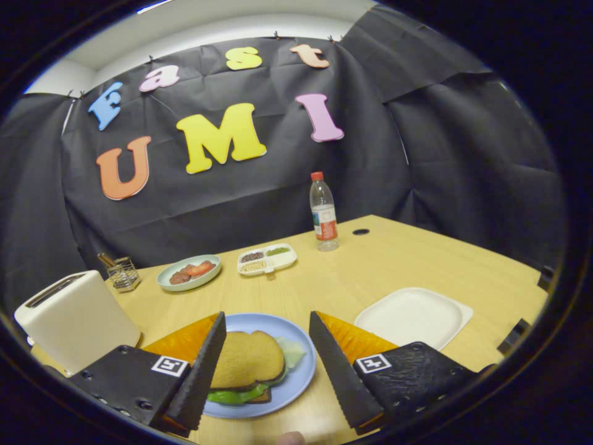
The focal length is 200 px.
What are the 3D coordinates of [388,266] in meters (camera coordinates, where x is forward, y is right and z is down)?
(0.385, 0.201, 0.105)

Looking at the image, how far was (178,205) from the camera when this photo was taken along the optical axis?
0.716 meters

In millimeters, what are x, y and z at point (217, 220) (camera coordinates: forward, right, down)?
(770, -323, -11)

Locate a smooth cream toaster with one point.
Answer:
(76,318)

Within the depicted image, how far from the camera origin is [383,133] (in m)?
0.885

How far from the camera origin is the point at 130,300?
1.169 ft

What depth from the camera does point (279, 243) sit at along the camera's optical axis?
1.977 ft

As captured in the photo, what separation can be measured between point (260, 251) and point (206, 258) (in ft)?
0.613

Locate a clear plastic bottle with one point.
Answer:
(323, 214)

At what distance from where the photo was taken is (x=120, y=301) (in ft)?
1.140

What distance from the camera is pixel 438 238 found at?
443mm

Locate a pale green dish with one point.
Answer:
[189,272]

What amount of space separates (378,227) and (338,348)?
59.7 cm

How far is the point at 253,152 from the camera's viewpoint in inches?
30.69

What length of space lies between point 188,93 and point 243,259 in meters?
0.917

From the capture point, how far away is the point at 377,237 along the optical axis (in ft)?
1.785

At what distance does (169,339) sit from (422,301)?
30.7 centimetres

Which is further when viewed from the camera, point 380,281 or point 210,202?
point 210,202

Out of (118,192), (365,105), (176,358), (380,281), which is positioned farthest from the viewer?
(365,105)

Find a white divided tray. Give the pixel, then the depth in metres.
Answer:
[267, 258], 0.529 metres

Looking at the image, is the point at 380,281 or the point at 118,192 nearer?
the point at 380,281

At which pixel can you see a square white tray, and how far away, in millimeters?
[415,316], 204 millimeters
